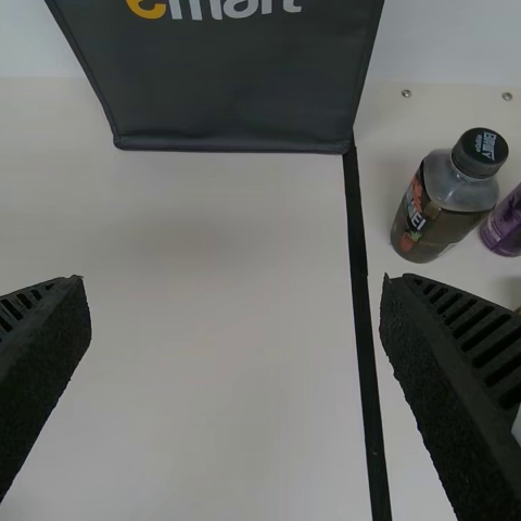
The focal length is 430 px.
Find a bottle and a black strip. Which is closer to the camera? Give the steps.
Bottle: pixel (452, 194), depth ≈ 37.0 cm
Black strip: pixel (353, 190), depth ≈ 52.4 cm
Comparison: 37.0 < 52.4
Closer: bottle
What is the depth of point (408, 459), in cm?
39.6
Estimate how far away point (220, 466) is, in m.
0.392
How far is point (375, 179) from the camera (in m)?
0.532
